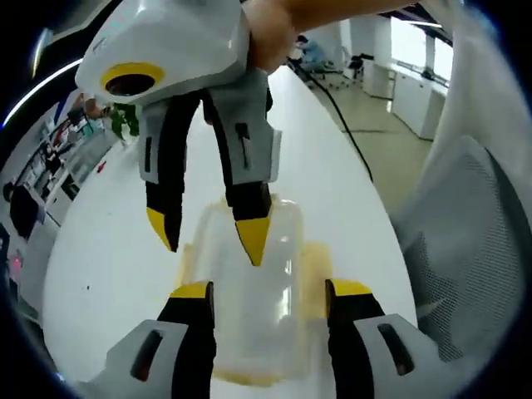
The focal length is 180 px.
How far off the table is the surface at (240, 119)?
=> 0.174 metres
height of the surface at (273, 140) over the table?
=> 0.161 metres
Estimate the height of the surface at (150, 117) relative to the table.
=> 0.190 metres
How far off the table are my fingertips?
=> 0.085 metres
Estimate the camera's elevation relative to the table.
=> 0.211 metres
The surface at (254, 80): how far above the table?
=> 0.194 metres
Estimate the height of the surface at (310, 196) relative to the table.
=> 0.000 metres
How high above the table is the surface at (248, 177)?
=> 0.144 metres
